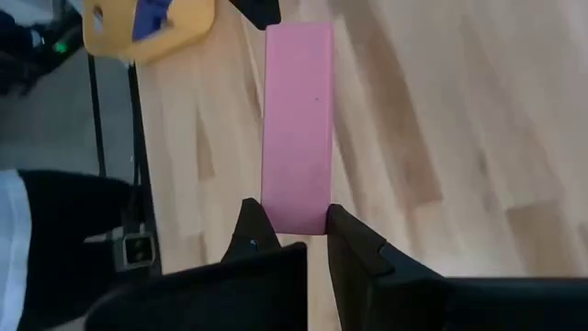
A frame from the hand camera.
true length of the pink block: 7 cm
depth to the pink block: 11 cm
the yellow bin range from camera: 48 cm
